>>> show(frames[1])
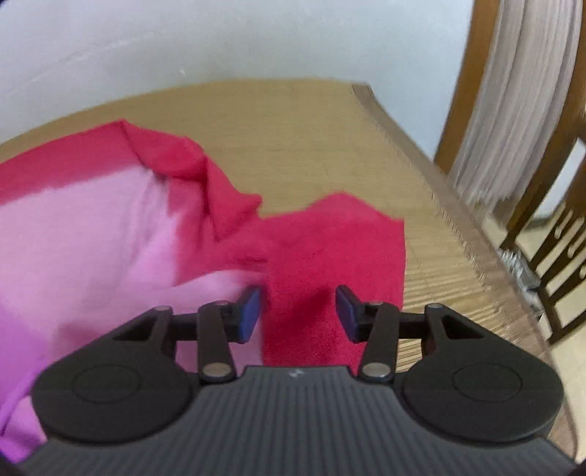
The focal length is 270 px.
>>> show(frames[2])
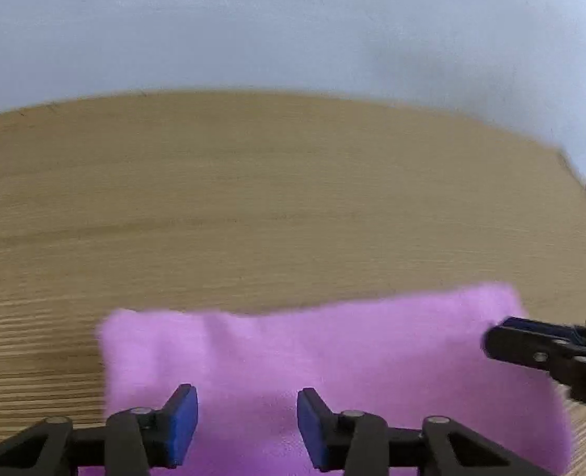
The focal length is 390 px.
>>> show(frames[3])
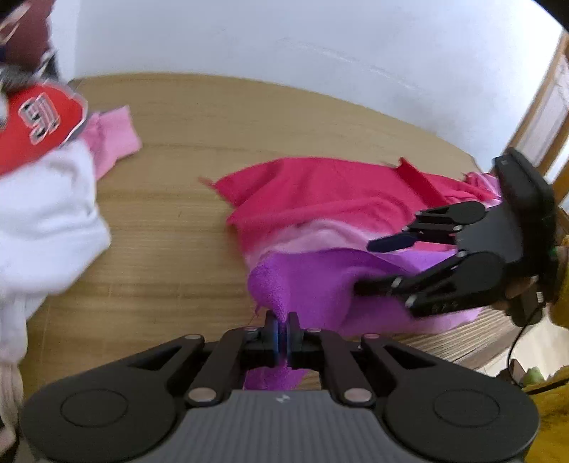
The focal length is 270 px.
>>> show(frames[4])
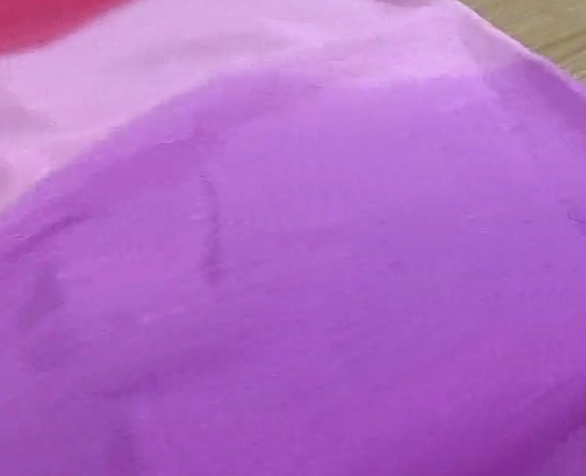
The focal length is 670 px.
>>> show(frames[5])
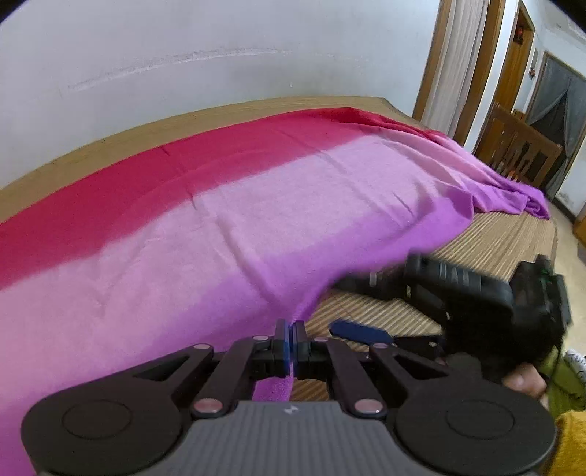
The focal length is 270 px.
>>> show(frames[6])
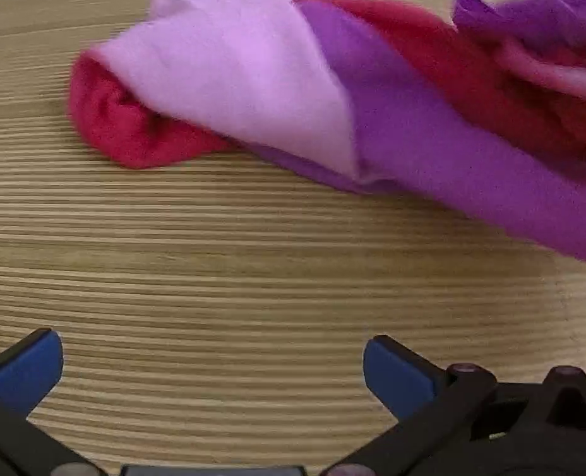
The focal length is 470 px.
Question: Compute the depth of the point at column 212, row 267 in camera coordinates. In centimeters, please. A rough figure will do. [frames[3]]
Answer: 27 cm.

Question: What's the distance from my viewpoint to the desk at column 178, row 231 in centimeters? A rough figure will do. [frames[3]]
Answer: 29 cm.

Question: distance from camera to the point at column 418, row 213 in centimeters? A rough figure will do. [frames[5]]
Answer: 40 cm.

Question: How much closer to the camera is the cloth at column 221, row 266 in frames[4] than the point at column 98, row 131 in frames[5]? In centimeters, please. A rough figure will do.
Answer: 28 cm.

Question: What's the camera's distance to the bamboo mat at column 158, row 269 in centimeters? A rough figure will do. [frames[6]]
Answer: 23 cm.

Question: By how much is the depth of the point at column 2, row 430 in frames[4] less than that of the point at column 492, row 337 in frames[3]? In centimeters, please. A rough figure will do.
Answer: 12 cm.

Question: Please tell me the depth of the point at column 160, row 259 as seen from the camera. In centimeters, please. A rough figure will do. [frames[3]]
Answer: 26 cm.

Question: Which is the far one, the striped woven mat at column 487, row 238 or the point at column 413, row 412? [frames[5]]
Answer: The striped woven mat at column 487, row 238.

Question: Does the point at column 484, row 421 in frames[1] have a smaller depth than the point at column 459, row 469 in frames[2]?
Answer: Yes.

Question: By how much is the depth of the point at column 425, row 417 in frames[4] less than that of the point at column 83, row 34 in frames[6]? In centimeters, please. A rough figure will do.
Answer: 15 cm.

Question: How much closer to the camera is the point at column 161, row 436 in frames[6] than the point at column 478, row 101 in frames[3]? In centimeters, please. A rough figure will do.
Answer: 56 cm.

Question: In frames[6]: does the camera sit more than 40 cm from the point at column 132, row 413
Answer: No.

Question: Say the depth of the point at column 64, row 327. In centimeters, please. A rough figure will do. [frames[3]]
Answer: 18 cm.

